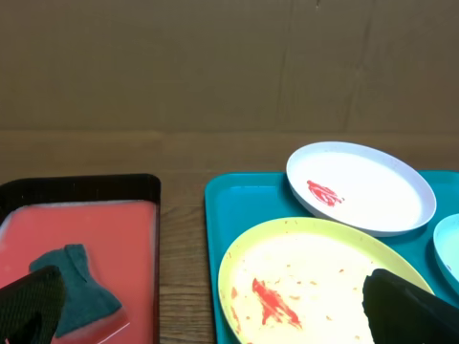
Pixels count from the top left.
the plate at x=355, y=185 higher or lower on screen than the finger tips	Higher.
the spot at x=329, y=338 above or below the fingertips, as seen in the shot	Below.
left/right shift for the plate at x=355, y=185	Right by 19.6 cm.
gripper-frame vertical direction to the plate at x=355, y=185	Down.
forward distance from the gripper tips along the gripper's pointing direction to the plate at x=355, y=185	31.3 cm.
